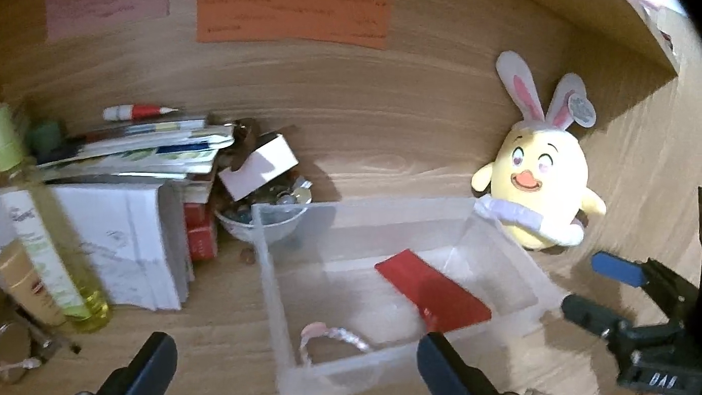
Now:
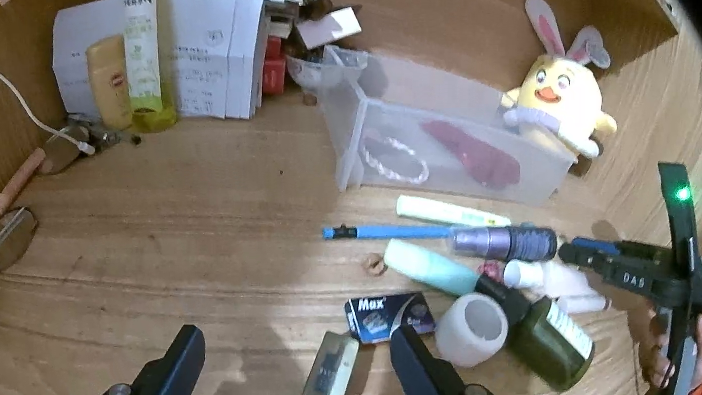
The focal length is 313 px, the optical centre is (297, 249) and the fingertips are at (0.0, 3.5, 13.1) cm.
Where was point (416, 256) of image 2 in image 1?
out of view
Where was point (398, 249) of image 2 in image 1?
out of view
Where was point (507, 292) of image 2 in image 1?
out of view
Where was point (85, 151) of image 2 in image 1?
[31, 366]
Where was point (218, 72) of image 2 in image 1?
[134, 271]
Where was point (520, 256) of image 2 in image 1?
out of view
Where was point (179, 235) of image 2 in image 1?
out of view
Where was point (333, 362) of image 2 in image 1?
out of view
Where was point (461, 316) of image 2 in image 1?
out of view
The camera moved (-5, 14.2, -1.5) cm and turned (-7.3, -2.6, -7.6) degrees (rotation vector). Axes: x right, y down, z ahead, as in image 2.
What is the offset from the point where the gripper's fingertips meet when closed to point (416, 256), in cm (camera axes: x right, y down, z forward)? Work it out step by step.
Match in image 1: out of view, so can't triangulate
Depth ≈ 18.6 cm
Right of the camera ≈ 7.5 cm
Down from the camera ≈ 0.5 cm
From the fingertips = (right, down, depth) - fingertips = (7.5, 0.5, 18.6) - (0.0, 3.5, 13.1) = (7.5, -3.0, 5.5) cm
Between the fingers? no
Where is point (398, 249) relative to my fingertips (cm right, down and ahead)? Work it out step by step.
Match in image 1: out of view, so can't triangulate
Depth ≈ 18.8 cm
Right of the camera ≈ 6.3 cm
Down from the camera ≈ 0.0 cm
From the fingertips = (right, down, depth) - fingertips = (6.3, 0.0, 18.8) - (0.0, 3.5, 13.1) = (6.3, -3.5, 5.7) cm
Between the fingers? no
